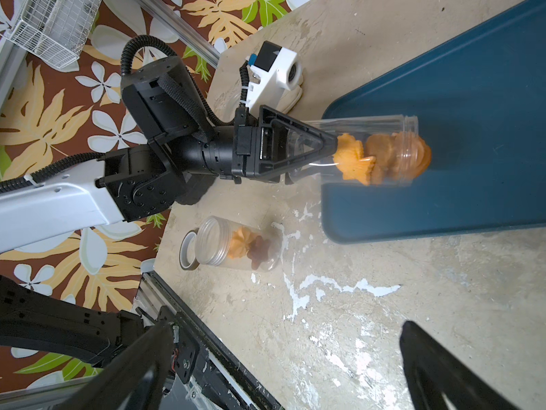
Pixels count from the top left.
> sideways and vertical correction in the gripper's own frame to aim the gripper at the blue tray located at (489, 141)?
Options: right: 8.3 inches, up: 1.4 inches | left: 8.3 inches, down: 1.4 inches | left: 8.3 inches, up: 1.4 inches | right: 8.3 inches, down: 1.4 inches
right: 8.3 inches, up: 1.4 inches
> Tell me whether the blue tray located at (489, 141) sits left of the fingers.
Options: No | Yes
No
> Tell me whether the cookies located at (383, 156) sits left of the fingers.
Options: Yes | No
No
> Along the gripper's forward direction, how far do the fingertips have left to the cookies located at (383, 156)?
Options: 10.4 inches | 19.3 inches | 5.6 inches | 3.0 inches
5.6 inches
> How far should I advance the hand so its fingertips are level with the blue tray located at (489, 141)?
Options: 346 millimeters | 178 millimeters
178 millimeters
